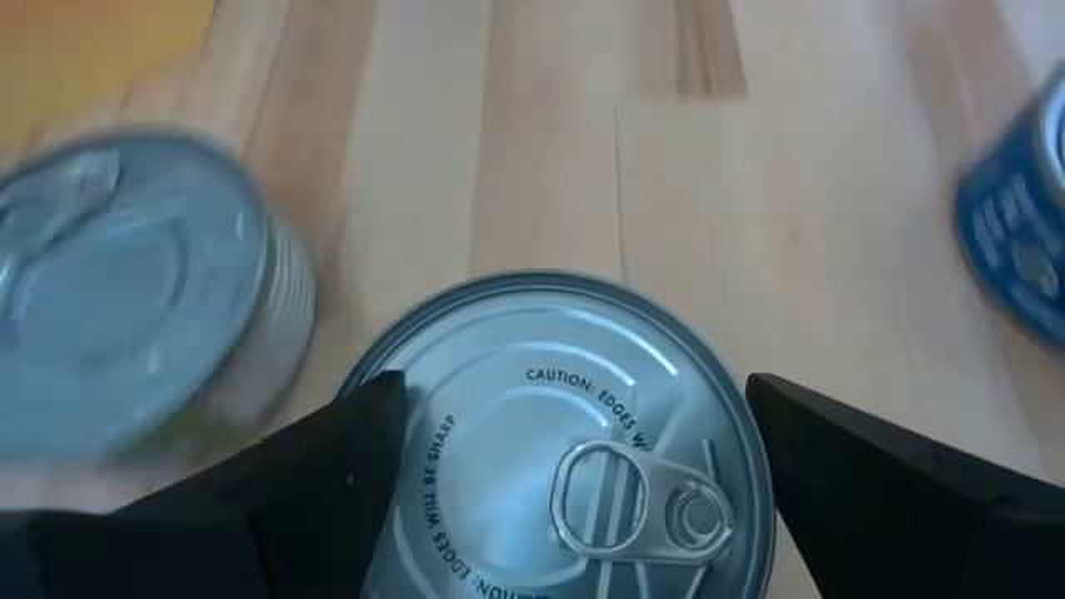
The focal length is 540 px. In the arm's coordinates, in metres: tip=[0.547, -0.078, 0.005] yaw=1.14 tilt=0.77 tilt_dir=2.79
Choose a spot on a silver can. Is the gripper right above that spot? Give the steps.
Silver can: pixel (558, 458)
Going straight down, the gripper lands at: (586, 399)
Error right in the picture: about -0.005 m
Error up in the picture: about -0.013 m
Picture right, in the arm's axes = (cos(yaw), sin(yaw)) = (cos(1.14), sin(1.14)) = (0.418, 0.909)
Picture up, in the arm's axes = (-sin(yaw), cos(yaw)) = (-0.909, 0.418)
Move = error right * picture right + error up * picture up = -0.005 * (0.418, 0.909) + (-0.013) * (-0.909, 0.418) = (0.010, -0.010) m
Target = tip + move = (0.547, -0.078) + (0.010, -0.010) = (0.557, -0.088) m
Length of the move = sqrt(0.010^2 + (-0.010)^2) = 0.014 m
Lined up (within 0.02 m)? 0.014 < 0.02, so yes
